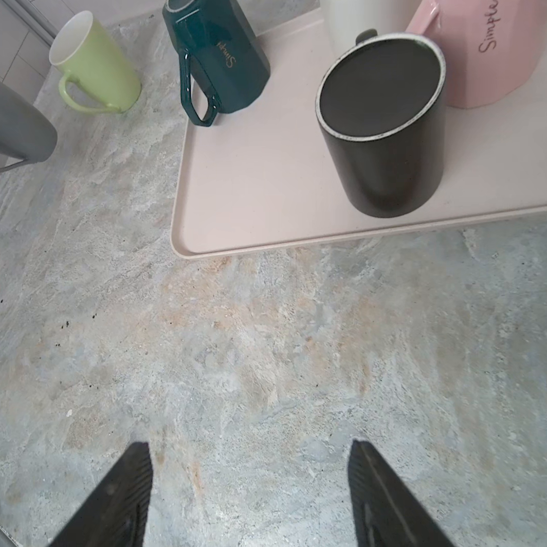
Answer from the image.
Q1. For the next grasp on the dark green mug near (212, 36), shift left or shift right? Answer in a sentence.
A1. With respect to the fingers, the dark green mug near (212, 36) is located on the left.

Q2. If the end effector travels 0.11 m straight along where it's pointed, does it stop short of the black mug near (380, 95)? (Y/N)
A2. Y

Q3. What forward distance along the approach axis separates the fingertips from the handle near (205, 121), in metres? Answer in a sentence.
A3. Looking down the gripper's axis, the fingertips are behind the handle near (205, 121) by 0.388 m.

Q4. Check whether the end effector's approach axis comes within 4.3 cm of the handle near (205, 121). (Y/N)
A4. N

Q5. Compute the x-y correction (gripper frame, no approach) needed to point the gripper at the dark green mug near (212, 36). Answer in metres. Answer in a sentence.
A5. In gripper coordinates, pointing the fingers straight at the dark green mug near (212, 36) calls for a shift of 0.042 m left and 0.120 m up.

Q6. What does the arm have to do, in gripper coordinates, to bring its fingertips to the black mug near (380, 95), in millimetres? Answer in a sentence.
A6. The hand-frame displacement from the fingertips to the black mug near (380, 95) is 83 mm right, 76 mm up and 185 mm forward.

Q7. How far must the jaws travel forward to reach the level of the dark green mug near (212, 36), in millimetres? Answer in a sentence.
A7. The remaining forward travel before the fingers are even with the dark green mug near (212, 36) is 346 mm.

